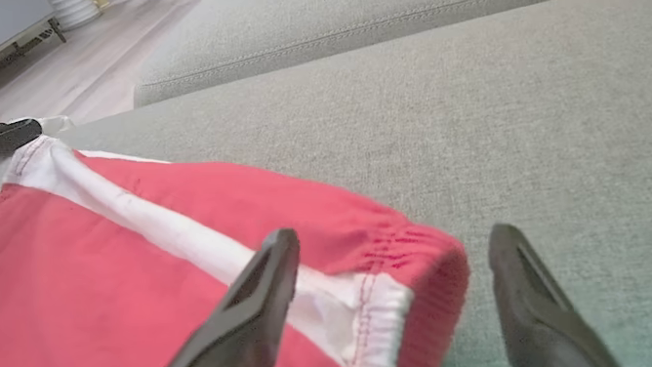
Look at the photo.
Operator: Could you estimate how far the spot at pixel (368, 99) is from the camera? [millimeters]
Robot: About 262 mm
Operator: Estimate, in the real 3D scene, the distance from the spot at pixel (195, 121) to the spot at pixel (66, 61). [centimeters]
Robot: About 261.7 cm
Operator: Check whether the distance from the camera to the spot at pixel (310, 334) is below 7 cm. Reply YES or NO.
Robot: NO
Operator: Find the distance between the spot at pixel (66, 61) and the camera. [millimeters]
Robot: About 2583 mm
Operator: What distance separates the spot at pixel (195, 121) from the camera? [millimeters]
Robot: About 328 mm
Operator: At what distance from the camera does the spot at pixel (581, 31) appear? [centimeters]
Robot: About 25.0 cm
